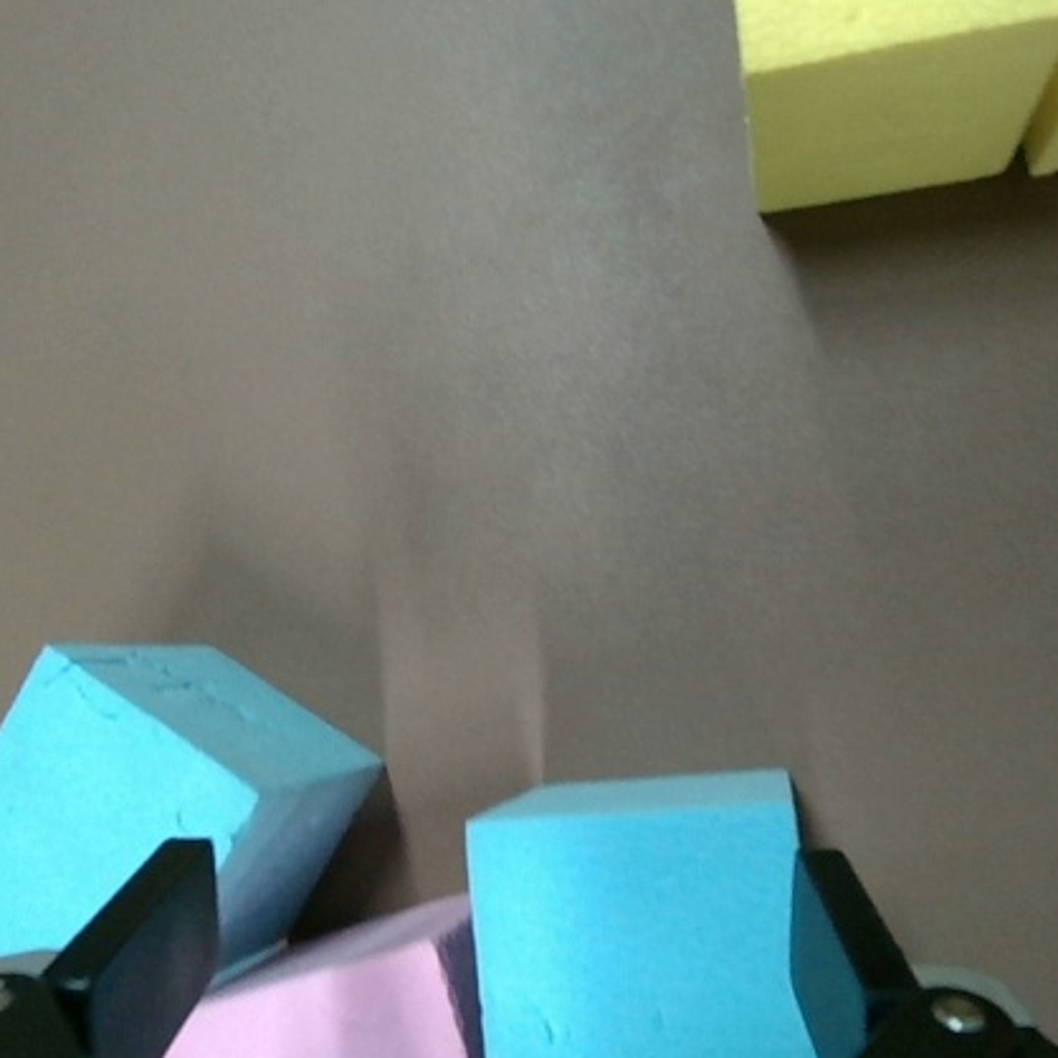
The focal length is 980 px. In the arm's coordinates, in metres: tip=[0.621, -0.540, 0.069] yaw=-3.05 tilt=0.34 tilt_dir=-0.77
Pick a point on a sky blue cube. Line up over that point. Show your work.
Sky blue cube: pixel (636, 940)
Where the gripper would land: (523, 888)
Error right in the picture ≈ 0.020 m
Error up in the picture ≈ -0.009 m
Picture right, in the arm's axes = (cos(yaw), sin(yaw)) = (cos(-3.05), sin(-3.05)) = (-0.996, -0.091)
Picture up, in the arm's axes = (-sin(yaw), cos(yaw)) = (0.091, -0.996)
Move = error right * picture right + error up * picture up = 0.020 * (-0.996, -0.091) + (-0.009) * (0.091, -0.996) = (-0.021, 0.007) m
Target = tip + move = (0.621, -0.540) + (-0.021, 0.007) = (0.600, -0.533) m
Length of the move = sqrt((-0.021)^2 + 0.007^2) = 0.022 m
Lined up to begin with (within 0.02 m)? 0.022 >= 0.02, so no
